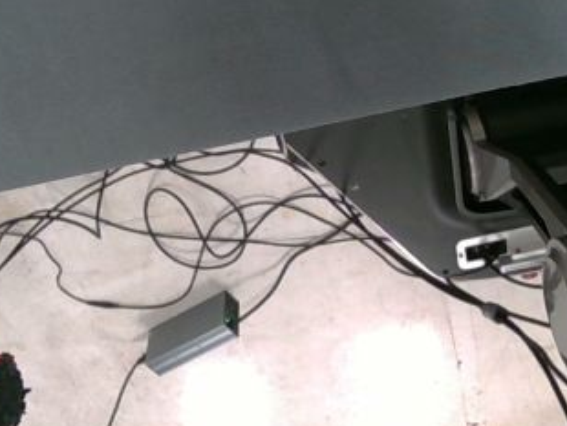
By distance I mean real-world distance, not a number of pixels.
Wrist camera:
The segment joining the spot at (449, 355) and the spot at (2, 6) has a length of 1306 mm.
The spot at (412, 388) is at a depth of 1454 mm.
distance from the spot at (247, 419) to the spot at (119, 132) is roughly 1363 mm
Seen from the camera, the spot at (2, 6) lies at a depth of 206 mm.
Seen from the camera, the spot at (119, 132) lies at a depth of 232 mm.
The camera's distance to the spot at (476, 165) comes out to 839 mm.
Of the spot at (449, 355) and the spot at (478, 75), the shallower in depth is the spot at (478, 75).
